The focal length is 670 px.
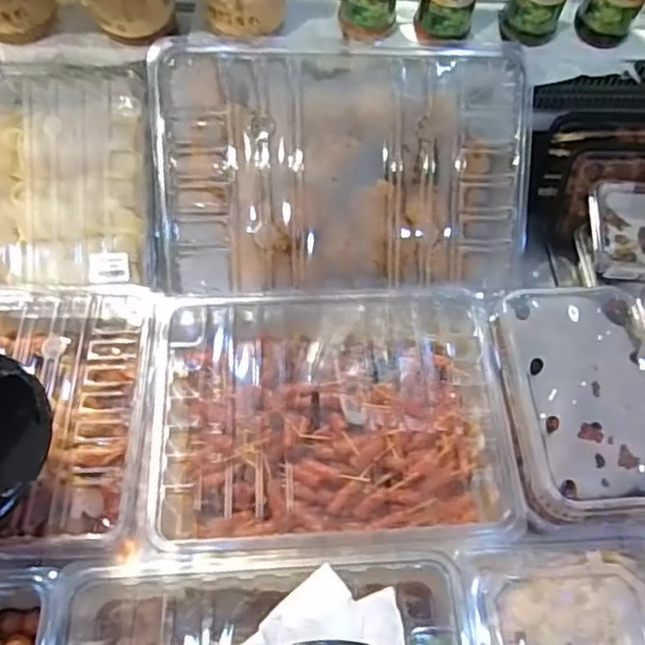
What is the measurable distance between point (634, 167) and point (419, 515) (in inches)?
19.09

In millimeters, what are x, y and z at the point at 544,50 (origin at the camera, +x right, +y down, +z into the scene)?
(254, -311, 763)

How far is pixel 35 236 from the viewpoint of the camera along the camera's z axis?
74.7 centimetres

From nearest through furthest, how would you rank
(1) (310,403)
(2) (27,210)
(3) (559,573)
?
(3) (559,573)
(1) (310,403)
(2) (27,210)

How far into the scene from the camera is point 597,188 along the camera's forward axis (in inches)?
30.90

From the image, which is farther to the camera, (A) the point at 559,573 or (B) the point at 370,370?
(B) the point at 370,370

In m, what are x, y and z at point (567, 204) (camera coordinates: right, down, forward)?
(0.304, -0.145, 0.820)

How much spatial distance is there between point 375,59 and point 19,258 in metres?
0.44

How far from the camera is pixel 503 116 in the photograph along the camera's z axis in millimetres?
713

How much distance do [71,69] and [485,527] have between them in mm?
644

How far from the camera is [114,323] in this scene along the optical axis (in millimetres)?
698

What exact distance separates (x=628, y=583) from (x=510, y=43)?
578 millimetres

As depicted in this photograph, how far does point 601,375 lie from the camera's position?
664 mm

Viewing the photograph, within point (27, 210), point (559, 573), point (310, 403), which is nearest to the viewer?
point (559, 573)

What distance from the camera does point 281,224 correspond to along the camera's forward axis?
726mm

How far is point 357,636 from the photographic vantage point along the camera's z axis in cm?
37.8

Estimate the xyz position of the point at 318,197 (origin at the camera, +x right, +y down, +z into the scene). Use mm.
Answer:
(-3, -134, 721)

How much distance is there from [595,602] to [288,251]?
461 millimetres

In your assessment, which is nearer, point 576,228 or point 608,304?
point 608,304

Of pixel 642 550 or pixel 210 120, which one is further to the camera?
pixel 210 120

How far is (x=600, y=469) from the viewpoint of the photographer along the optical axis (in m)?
0.61

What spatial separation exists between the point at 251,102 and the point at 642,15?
18.77 inches

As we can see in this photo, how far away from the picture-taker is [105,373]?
68.1 cm
